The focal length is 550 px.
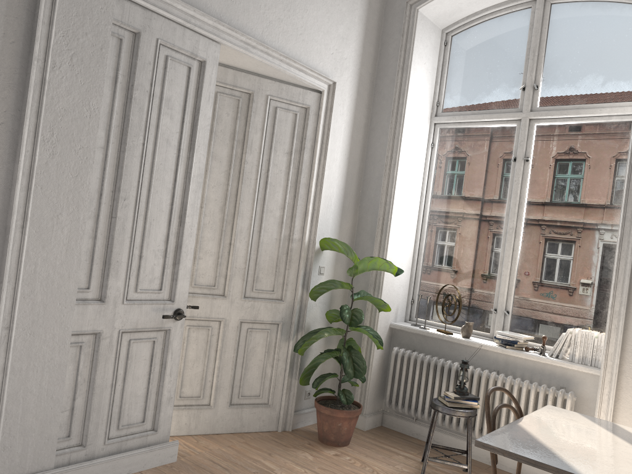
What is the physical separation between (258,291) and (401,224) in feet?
4.83

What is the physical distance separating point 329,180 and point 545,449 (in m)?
2.80

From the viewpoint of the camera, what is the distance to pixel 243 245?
4.27 m

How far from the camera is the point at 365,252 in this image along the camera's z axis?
496 centimetres

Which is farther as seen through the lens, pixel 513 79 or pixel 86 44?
pixel 513 79

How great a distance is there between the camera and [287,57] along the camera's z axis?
4.08 m

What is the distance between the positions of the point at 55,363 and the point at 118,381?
46 centimetres

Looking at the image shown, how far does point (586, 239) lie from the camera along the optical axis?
4278 mm

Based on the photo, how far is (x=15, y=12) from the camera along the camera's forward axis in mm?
2673

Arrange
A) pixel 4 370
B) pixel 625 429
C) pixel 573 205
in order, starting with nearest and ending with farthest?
pixel 4 370
pixel 625 429
pixel 573 205

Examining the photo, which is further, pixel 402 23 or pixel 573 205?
pixel 402 23

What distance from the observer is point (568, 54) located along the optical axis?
449cm

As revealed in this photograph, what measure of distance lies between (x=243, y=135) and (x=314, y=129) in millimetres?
614

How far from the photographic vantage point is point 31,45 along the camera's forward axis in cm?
273

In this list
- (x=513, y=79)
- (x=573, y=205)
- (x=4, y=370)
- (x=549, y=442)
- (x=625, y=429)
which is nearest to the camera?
(x=549, y=442)

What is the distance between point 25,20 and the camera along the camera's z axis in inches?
107

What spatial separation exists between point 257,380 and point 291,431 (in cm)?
54

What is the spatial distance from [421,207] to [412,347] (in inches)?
51.2

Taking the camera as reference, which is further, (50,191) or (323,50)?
(323,50)

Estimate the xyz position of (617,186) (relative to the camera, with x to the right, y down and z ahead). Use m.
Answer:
(2.30, -0.42, 4.17)

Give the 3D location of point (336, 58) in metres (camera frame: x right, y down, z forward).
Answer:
(0.17, -1.53, 4.59)

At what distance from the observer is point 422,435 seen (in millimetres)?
4731

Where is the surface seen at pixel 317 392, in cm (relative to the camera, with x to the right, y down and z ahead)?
(1, 122, 443)
